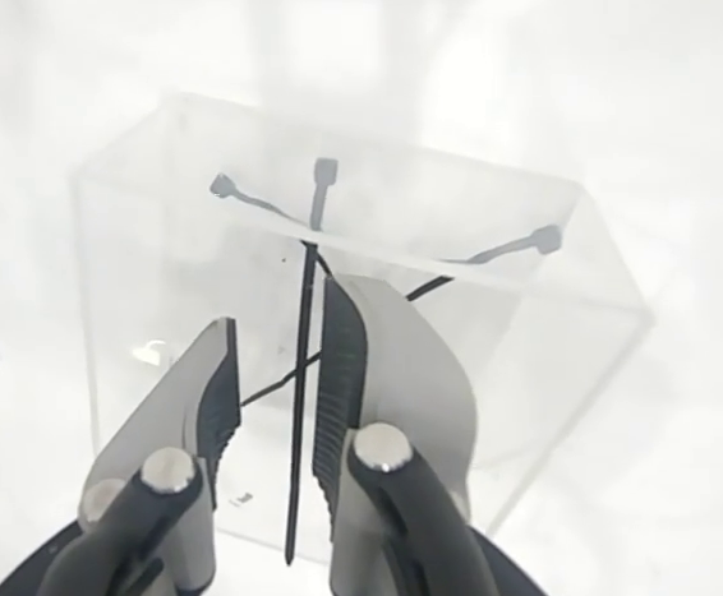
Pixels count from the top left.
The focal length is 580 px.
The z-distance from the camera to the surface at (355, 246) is 13.5 centimetres.
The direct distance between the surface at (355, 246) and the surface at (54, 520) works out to 19.6 centimetres.
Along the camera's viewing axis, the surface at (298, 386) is 15.9 centimetres out.
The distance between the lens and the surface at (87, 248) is 14.5 centimetres.
